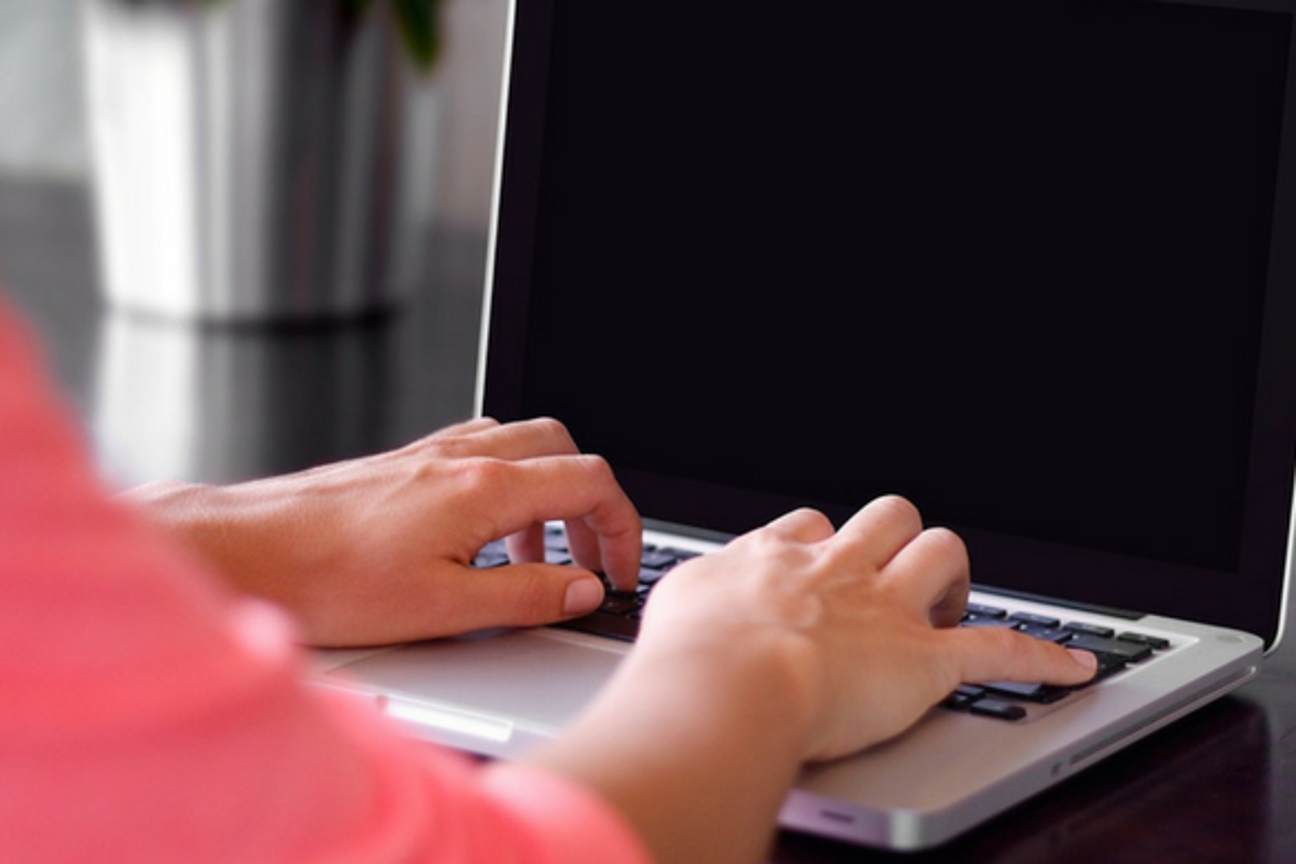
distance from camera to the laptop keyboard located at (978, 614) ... 96.5 centimetres
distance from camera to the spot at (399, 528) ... 91.6 centimetres
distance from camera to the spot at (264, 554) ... 91.4 centimetres
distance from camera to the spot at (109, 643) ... 52.7 centimetres
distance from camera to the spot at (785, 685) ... 74.5 centimetres
